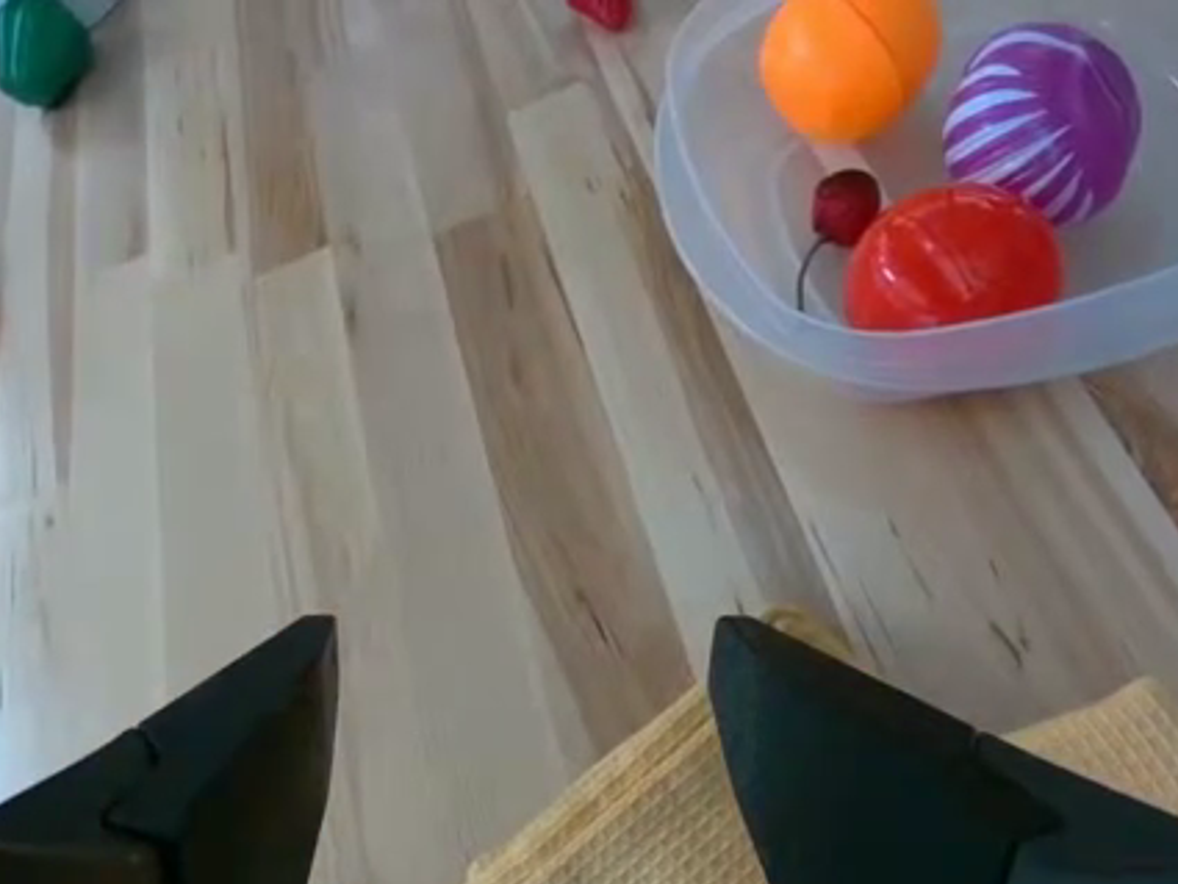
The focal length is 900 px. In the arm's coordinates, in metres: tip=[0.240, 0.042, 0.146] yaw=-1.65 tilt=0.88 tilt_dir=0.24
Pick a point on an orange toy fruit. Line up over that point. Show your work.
Orange toy fruit: pixel (852, 51)
Going straight down, the gripper lands at: (689, 808)
Offset right in the picture ≈ 0.077 m
Offset up in the picture ≈ 0.220 m
Picture right, in the arm's axes = (cos(yaw), sin(yaw)) = (cos(-1.65), sin(-1.65)) = (-0.079, -0.997)
Picture up, in the arm's axes = (-sin(yaw), cos(yaw)) = (0.997, -0.079)
Move = offset right · picture right + offset up · picture up = 0.077 · (-0.079, -0.997) + 0.220 · (0.997, -0.079) = (0.213, -0.094) m
Target = tip + move = (0.240, 0.042) + (0.213, -0.094) = (0.453, -0.052) m
Length of the move = √(0.213² + (-0.094)²) = 0.233 m
Already lined up (within 0.02 m)? 0.233 ≥ 0.02, so no
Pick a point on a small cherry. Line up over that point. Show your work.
Small cherry: pixel (846, 198)
Going straight down, the gripper lands at: (689, 808)
Offset right in the picture ≈ 0.068 m
Offset up in the picture ≈ 0.188 m
Picture right, in the arm's axes = (cos(yaw), sin(yaw)) = (cos(-1.65), sin(-1.65)) = (-0.079, -0.997)
Picture up, in the arm's axes = (-sin(yaw), cos(yaw)) = (0.997, -0.079)
Move = offset right · picture right + offset up · picture up = 0.068 · (-0.079, -0.997) + 0.188 · (0.997, -0.079) = (0.182, -0.083) m
Target = tip + move = (0.240, 0.042) + (0.182, -0.083) = (0.422, -0.041) m
Length of the move = √(0.182² + (-0.083)²) = 0.200 m
Already lined up (within 0.02 m)? 0.200 ≥ 0.02, so no
